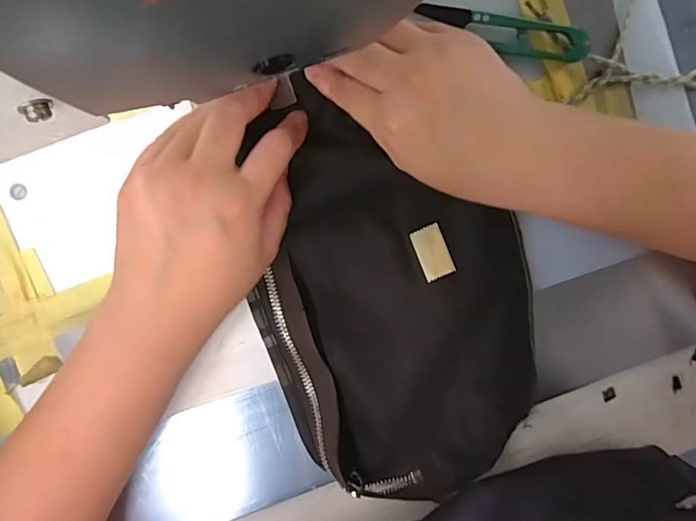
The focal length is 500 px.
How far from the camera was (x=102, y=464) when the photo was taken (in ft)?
0.815

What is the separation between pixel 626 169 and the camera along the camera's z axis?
9.88 inches

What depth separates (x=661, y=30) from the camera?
0.298 meters

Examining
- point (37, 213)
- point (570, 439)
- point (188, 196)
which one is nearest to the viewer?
point (188, 196)

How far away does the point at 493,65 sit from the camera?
9.53 inches

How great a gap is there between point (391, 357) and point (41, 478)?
18.3 cm

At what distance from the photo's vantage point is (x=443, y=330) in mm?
294

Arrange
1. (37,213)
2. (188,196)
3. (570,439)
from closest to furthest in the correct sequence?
(188,196)
(37,213)
(570,439)

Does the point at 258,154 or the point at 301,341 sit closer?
the point at 258,154

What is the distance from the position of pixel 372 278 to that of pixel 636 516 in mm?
171

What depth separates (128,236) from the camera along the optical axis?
0.246m

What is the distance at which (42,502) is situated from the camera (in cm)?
23.7

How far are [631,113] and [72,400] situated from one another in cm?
34.4

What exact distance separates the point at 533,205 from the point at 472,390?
115mm

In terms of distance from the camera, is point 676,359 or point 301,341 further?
point 676,359

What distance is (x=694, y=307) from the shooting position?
13.69 inches

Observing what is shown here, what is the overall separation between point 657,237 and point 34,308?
34.7 cm

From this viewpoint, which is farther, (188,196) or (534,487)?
(534,487)

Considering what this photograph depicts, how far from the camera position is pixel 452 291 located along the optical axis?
0.960ft

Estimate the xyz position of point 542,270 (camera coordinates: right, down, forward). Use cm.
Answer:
(11.9, 0.6, 30.8)

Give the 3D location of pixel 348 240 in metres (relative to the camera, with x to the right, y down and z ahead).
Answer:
(0.000, -0.012, 0.291)

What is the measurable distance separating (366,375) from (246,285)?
8.8 cm

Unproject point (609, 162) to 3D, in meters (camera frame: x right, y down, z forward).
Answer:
(0.130, -0.049, 0.250)
